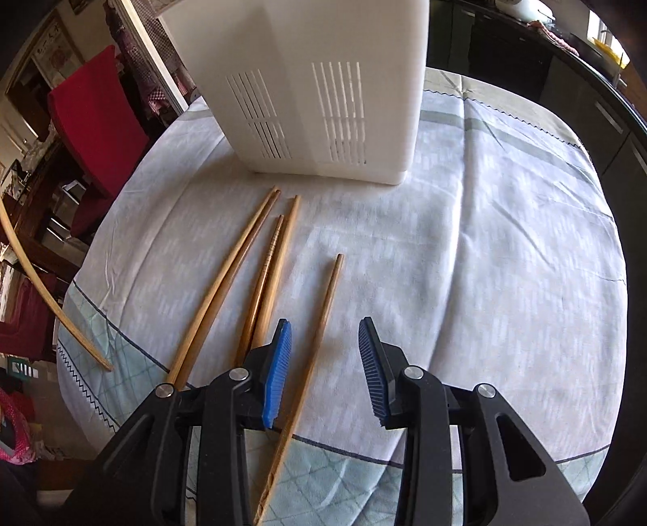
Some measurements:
measured depth of the lone chopstick at <323, 320>: 140 millimeters
distance from camera to pixel <398, 136>: 124 millimeters
the tablecloth at <464, 263>/the white holder at <323, 101> farther from lens: the tablecloth
pixel <368, 471> z distance from camera: 103 millimeters
depth of pixel <270, 294>: 149 millimeters
closest between pixel <161, 220> and pixel <231, 291>: pixel <231, 291>
pixel <421, 221> depth: 155 millimeters
